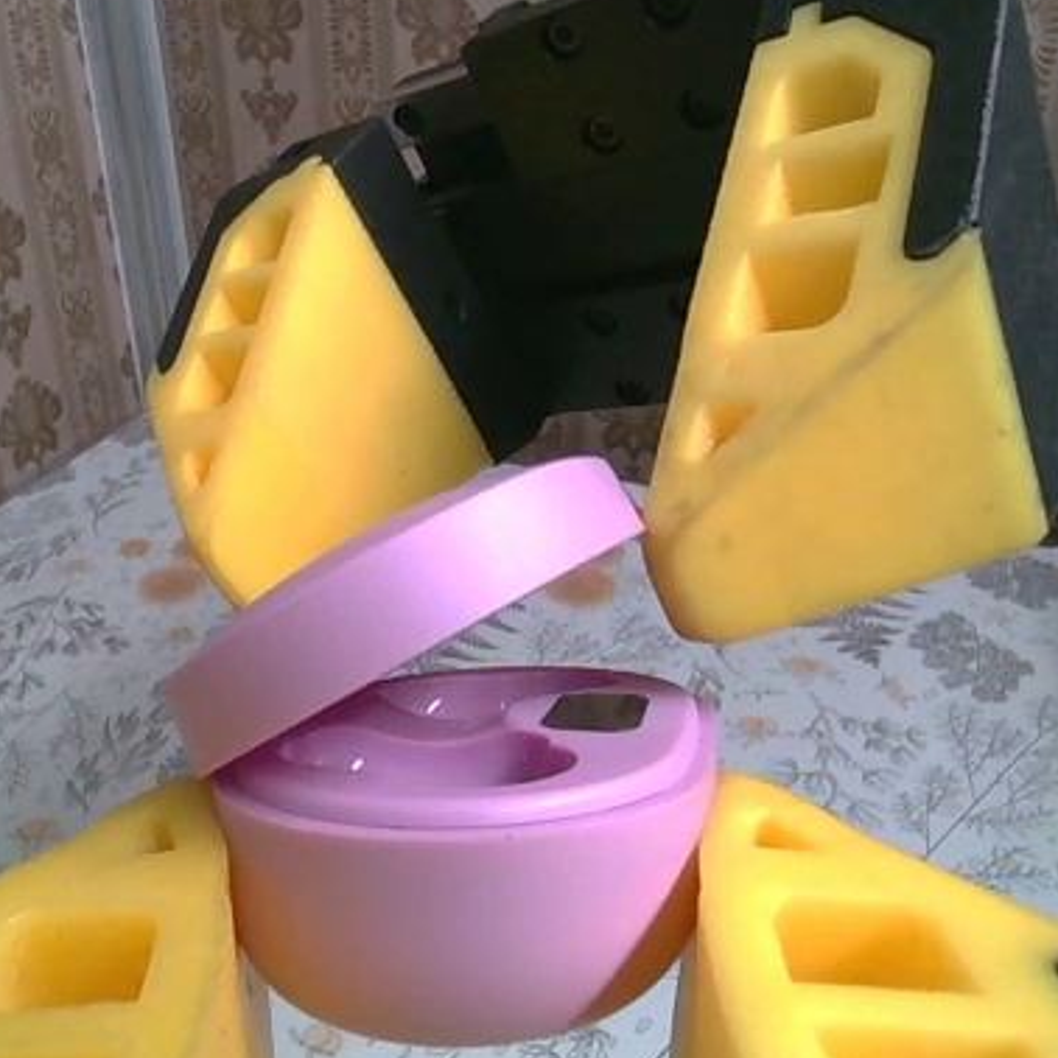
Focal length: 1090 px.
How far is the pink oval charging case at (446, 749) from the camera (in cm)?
7.2
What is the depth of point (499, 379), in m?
0.186
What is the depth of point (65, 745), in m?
0.516
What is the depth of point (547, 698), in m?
0.087
